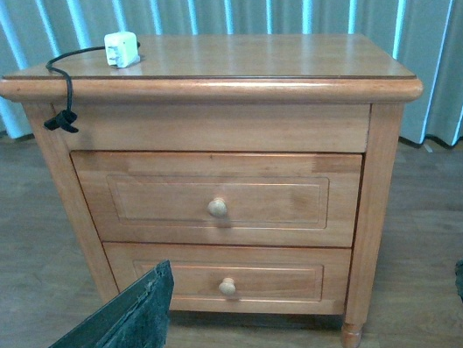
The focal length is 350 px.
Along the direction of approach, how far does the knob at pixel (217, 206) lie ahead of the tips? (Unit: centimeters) About 31 cm.
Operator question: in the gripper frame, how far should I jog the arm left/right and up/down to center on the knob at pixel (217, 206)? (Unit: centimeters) 9 cm left, then 18 cm down.
